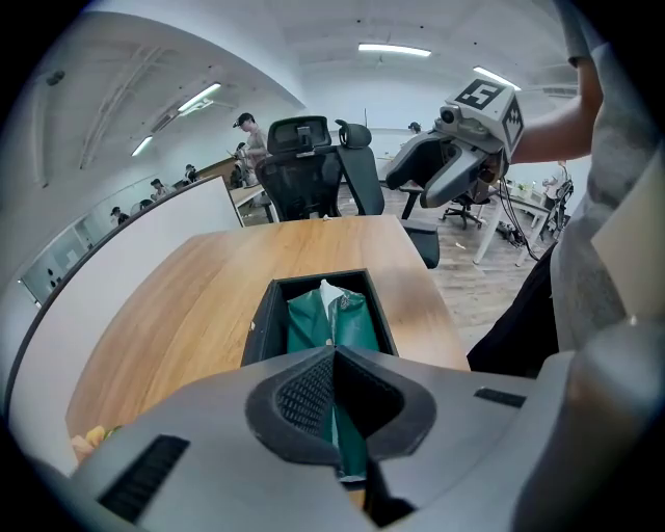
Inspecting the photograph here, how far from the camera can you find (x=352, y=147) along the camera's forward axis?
75.1 cm

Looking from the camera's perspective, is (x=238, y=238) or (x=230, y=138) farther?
(x=230, y=138)

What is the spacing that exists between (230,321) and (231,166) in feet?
16.073

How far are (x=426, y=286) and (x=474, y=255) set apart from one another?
1.875m

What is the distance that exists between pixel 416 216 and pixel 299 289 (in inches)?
101.59

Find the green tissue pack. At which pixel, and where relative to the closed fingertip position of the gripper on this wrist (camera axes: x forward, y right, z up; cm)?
(353, 322), offset (2.7, 1.1, 0.3)

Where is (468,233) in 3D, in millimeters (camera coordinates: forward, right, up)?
(1780, 1911, 477)

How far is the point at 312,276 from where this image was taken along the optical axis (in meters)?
0.196

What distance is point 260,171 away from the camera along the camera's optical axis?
27.84 inches

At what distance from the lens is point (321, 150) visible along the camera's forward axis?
28.15 inches

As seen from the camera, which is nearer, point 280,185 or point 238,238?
point 238,238

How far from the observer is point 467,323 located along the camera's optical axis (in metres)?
0.903

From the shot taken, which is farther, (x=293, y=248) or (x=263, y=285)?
(x=293, y=248)

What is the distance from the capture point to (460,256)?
1.463 m

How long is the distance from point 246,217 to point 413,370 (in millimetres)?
3736

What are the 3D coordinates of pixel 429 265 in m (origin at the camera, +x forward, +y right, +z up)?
(0.809, 0.553, 0.008)

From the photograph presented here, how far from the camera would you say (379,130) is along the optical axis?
2.985 meters

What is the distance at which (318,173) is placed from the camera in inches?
32.38
